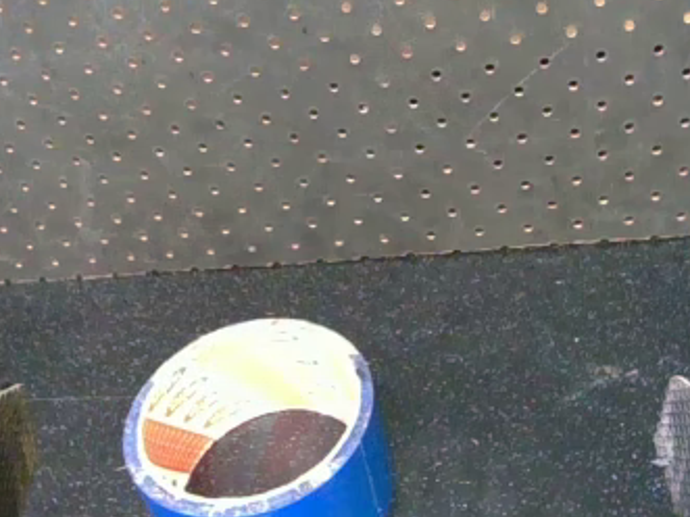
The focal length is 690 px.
- the pegboard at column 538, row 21 L/R of the fingertips: right
- shift to point the jaws at the blue tape roll: left: 0.8 cm, down: 11.9 cm
- the pegboard offset from the fingertips along pointing direction: 23.9 cm
- gripper approach offset of the blue tape roll: 6.6 cm
